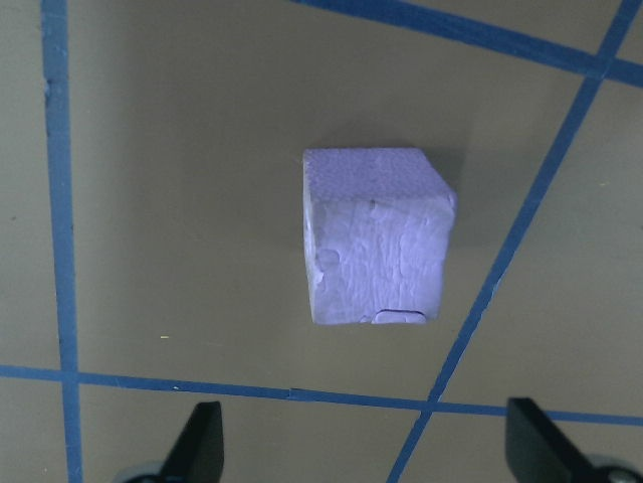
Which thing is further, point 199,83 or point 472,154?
point 472,154

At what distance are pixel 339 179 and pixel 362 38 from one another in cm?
6.4

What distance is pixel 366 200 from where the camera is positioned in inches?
6.94

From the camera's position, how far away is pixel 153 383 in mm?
296

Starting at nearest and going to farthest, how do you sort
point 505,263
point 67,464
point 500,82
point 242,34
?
point 242,34 → point 500,82 → point 505,263 → point 67,464

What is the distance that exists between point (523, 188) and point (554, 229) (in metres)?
0.04

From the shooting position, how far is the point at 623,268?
0.28 metres

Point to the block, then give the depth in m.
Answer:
(376, 235), 0.184 m

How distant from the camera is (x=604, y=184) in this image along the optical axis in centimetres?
25.2

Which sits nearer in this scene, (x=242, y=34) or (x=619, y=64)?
(x=242, y=34)

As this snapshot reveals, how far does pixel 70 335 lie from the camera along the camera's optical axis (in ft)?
0.89

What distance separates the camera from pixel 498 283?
280mm

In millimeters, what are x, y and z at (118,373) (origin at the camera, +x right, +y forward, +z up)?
(-130, 289, -84)

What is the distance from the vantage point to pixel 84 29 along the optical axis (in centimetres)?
19.1

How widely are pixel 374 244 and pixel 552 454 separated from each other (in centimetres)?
9.5

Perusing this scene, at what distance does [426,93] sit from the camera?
218 mm

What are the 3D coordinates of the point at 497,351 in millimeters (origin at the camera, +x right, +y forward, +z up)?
(114, 310, -75)

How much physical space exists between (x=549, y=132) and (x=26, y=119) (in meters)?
0.25
